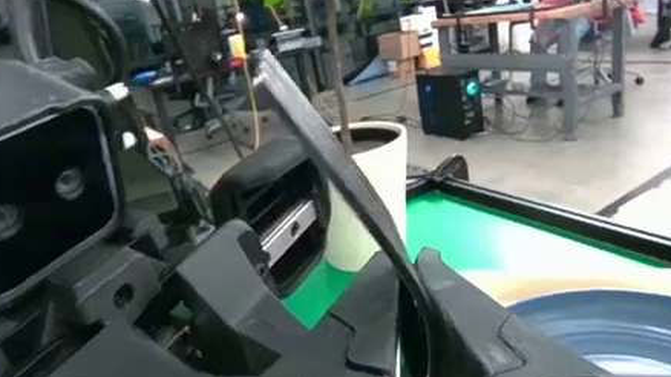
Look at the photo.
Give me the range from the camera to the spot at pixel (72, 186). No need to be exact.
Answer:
0.12 m
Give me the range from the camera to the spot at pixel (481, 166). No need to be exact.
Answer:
3.14 m
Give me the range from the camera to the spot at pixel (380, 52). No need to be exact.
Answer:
6.05 m
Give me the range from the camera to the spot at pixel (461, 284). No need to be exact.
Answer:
0.09 m
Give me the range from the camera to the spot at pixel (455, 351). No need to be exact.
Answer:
0.07 m
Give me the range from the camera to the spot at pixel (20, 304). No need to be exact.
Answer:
0.12 m
